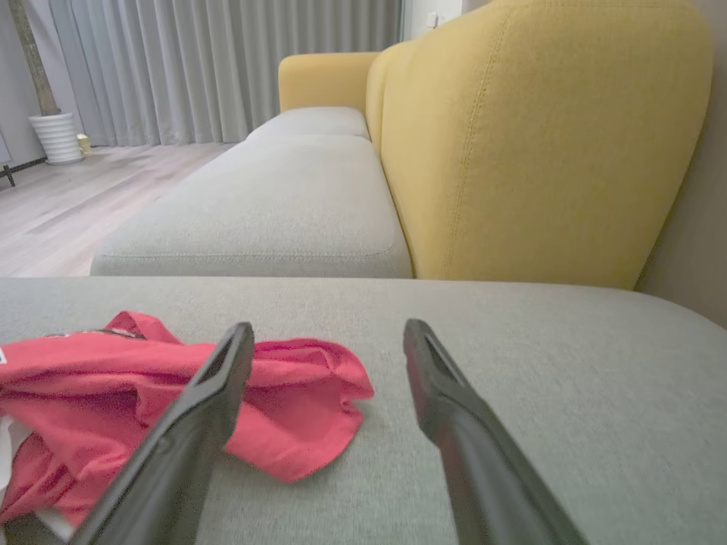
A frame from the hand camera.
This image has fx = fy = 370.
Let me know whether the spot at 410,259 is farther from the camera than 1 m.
No
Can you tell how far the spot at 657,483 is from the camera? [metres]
It's about 0.223 m away.
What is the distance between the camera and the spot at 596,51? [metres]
Maybe 0.441 m.
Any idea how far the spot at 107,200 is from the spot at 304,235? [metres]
Around 1.940 m, point to point.
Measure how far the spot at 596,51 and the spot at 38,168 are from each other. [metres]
3.680 m or so.
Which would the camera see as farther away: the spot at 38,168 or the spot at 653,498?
It's the spot at 38,168.
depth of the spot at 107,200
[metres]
It's 1.984 m away.
